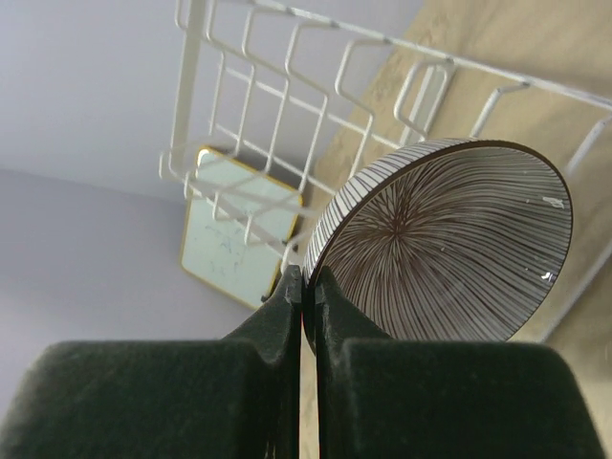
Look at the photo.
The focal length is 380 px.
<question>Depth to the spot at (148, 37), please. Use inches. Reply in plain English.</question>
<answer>It's roughly 17.5 inches from the lens.</answer>
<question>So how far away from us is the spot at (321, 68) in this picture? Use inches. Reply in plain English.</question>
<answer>It's 18.5 inches away.</answer>
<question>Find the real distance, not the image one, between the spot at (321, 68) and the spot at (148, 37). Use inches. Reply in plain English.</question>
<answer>Estimated: 8.3 inches.</answer>
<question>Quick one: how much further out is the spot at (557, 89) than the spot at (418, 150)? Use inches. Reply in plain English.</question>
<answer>It's 3.2 inches deeper.</answer>
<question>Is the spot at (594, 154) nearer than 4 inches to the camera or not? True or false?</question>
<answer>false</answer>
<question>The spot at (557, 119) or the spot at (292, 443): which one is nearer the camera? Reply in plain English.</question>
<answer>The spot at (292, 443) is in front.</answer>
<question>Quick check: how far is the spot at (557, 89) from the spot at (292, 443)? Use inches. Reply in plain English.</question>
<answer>roughly 8.7 inches</answer>
